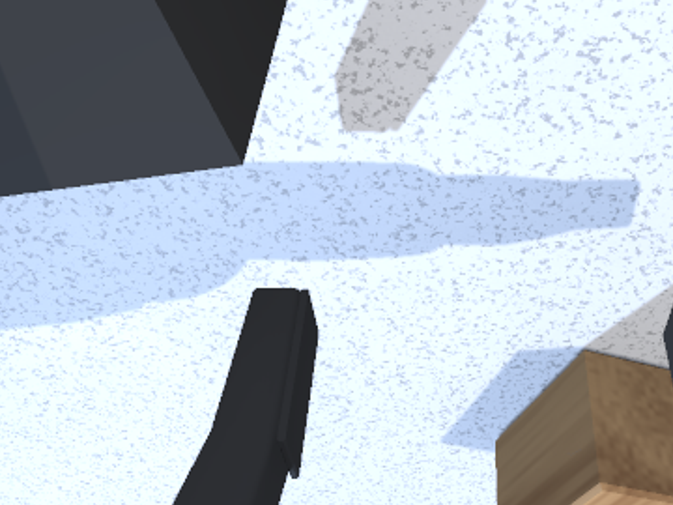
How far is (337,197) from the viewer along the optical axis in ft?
0.53

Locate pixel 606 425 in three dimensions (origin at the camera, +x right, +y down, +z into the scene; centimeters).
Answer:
(6.4, 4.1, 18.2)

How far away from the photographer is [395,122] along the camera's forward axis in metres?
0.14

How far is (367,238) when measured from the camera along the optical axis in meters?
0.17

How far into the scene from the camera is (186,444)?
25.9cm

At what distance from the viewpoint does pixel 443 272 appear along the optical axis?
0.18m

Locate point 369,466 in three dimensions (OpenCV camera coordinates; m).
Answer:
(0.011, 0.070, 0.261)

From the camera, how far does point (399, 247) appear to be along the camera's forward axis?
17.2 centimetres

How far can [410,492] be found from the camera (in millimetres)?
275

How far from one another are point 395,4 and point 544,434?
12.8cm

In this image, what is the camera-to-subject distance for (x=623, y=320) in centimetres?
18.5

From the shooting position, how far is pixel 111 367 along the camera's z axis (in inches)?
8.85

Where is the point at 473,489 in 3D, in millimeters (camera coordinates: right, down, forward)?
(47, 80, 269)
